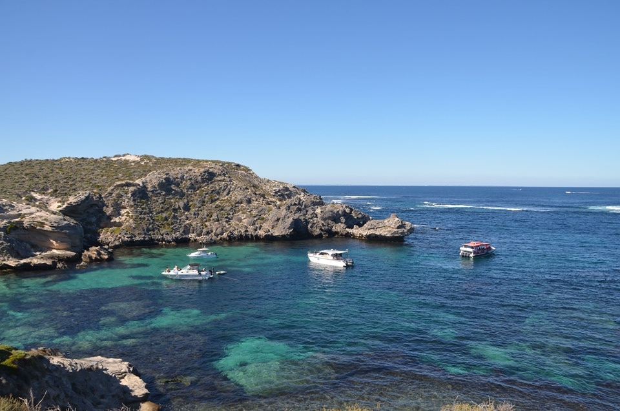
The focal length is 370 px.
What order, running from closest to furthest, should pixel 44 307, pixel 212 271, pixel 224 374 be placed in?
pixel 224 374 < pixel 44 307 < pixel 212 271

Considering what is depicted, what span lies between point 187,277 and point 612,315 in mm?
56483

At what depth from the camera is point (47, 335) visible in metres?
36.2

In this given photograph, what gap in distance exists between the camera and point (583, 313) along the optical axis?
43.0 metres

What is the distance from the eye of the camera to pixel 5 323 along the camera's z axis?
39000mm

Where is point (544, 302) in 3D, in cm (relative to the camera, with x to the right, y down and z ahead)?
(2989, 1238, 4662)

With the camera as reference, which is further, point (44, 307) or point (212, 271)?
point (212, 271)

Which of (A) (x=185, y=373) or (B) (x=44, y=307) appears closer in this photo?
(A) (x=185, y=373)

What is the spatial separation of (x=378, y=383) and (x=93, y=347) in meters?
25.9

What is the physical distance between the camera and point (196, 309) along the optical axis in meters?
45.4

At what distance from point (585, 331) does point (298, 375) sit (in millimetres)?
30541

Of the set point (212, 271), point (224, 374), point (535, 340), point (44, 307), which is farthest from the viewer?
point (212, 271)

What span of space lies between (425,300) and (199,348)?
94.7ft

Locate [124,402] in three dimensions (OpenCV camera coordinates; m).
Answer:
(-12.42, 13.16, 24.50)

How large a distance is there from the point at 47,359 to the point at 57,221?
52965mm

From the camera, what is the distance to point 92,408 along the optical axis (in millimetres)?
21062

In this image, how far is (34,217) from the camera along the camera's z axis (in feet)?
210

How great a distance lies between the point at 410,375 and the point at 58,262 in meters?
61.5

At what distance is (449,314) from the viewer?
141 ft

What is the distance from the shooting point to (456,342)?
3591 cm

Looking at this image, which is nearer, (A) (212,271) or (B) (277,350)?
(B) (277,350)

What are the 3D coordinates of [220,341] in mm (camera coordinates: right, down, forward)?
(-8764, 13319, 35875)

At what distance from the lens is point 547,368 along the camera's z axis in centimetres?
3106
